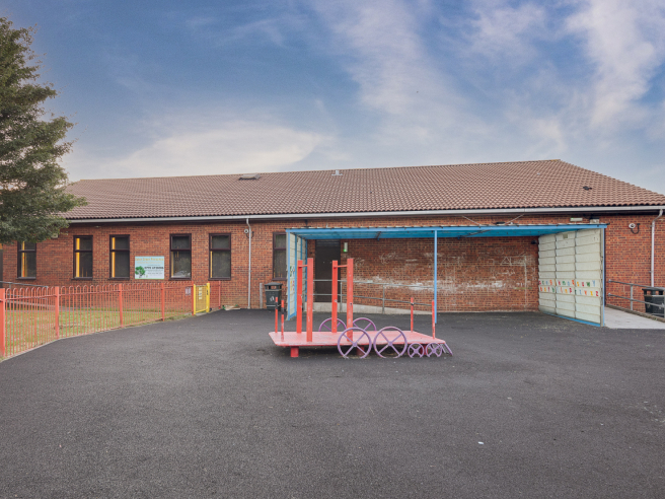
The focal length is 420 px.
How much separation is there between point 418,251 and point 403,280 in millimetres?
1184

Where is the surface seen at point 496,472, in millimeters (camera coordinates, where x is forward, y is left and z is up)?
(3459, -1318, -1801)

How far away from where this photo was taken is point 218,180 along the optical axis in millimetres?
21339

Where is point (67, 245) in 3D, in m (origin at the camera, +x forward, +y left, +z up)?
(16.28, 10.78, 0.15)

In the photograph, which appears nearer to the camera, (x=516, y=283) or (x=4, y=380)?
(x=4, y=380)

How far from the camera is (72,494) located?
292 cm

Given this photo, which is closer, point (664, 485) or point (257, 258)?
point (664, 485)

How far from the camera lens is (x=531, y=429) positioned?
439 cm

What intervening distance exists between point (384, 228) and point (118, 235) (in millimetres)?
10998

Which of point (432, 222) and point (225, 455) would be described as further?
point (432, 222)

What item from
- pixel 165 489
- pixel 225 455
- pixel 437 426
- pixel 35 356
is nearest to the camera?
pixel 165 489

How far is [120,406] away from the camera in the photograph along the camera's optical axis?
4.74m

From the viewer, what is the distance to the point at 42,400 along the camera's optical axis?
4863 millimetres

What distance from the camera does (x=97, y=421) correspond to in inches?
168

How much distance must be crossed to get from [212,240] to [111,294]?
4.52 m

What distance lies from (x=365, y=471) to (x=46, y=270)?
691 inches

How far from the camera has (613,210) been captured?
47.0 ft

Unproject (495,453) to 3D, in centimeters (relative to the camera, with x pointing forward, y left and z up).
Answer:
(379, -144, -181)

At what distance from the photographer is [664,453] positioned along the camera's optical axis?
393 centimetres

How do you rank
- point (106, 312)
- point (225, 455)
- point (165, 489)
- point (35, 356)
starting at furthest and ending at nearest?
point (106, 312) → point (35, 356) → point (225, 455) → point (165, 489)

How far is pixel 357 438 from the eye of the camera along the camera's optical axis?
4040 millimetres

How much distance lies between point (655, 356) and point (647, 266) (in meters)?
7.83

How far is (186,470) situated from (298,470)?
2.99ft
